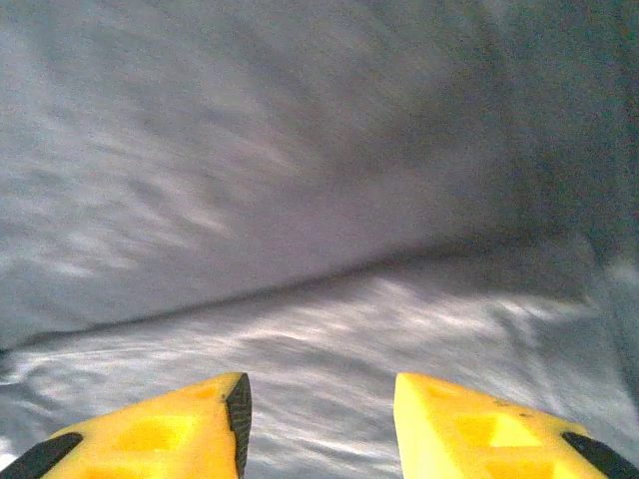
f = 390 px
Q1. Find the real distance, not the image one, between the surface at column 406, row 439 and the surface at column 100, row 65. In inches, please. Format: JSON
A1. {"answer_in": 6.6}

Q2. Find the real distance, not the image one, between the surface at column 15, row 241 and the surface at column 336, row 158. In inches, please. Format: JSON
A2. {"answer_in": 8.8}

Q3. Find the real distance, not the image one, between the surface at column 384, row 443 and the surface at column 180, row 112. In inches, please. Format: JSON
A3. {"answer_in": 6.4}

